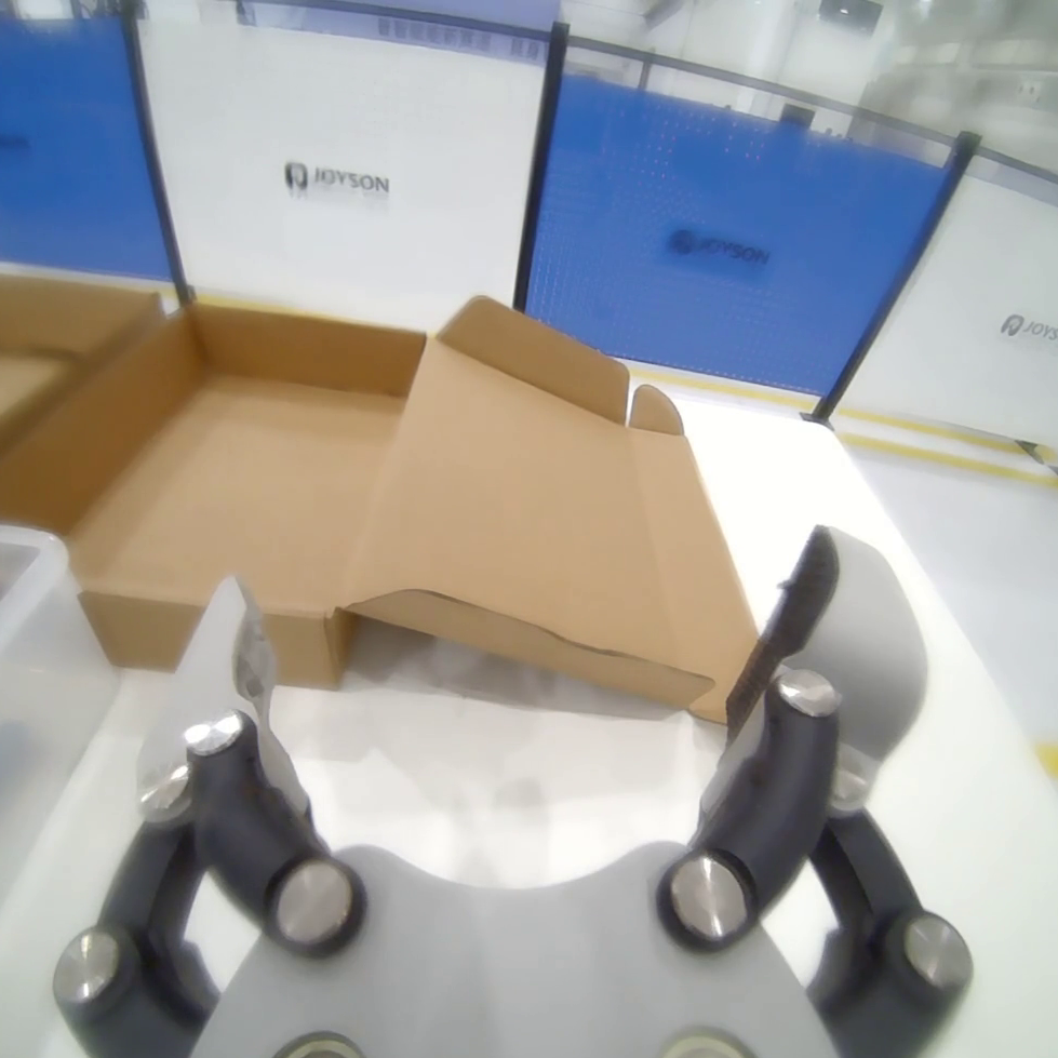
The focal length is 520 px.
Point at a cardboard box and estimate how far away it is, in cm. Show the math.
Pixel: (468, 485)
Opposite edges: (2, 459), (714, 518)
Size in pixels = √((714 - 2)² + (518 - 459)²) = 714 px
Physical size ≈ 49.2 cm
Distance = focal length · physical size / size in pixels = 520 · 49.2 / 714 = 35.8 cm
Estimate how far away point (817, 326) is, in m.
2.239
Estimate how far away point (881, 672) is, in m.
0.075
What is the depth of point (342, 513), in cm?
38.3
